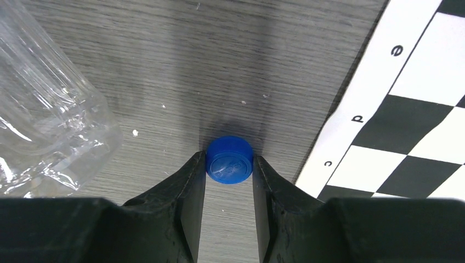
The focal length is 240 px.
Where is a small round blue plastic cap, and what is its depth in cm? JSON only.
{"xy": [230, 152], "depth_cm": 13.6}
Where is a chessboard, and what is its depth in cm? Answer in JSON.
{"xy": [388, 153], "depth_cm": 14.4}
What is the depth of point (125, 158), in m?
0.161
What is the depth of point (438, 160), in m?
0.145
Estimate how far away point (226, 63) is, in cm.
11.6
